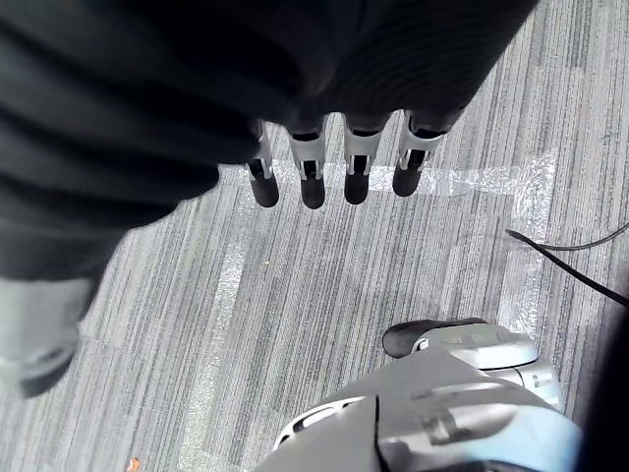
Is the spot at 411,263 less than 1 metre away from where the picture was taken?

Yep.

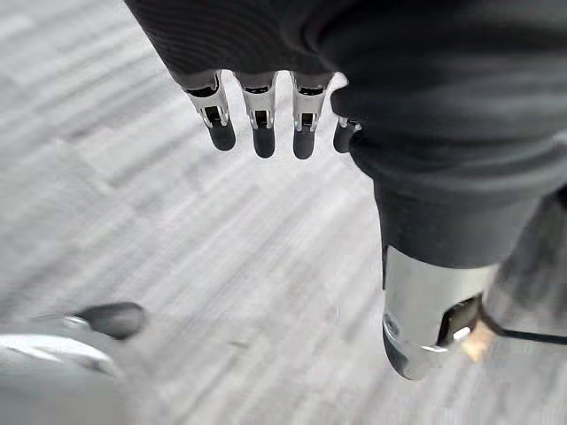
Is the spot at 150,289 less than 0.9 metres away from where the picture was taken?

Yep.

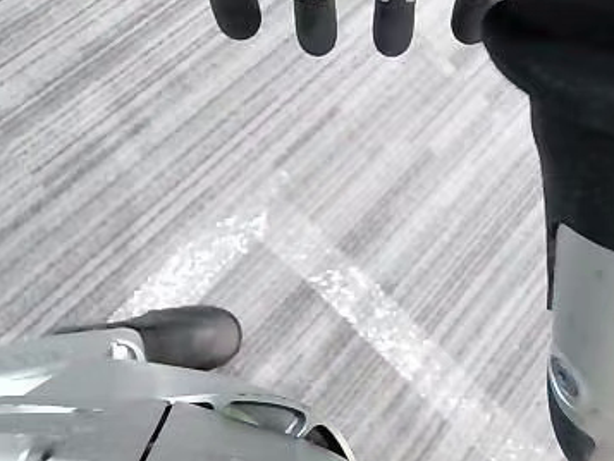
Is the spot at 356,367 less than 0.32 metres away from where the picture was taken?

Nope.

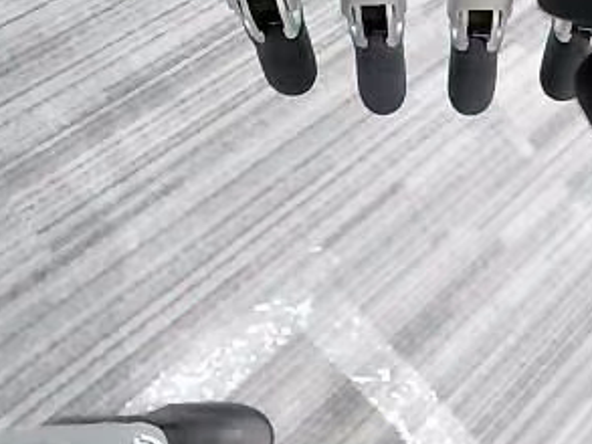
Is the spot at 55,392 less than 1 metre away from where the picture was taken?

Yep.

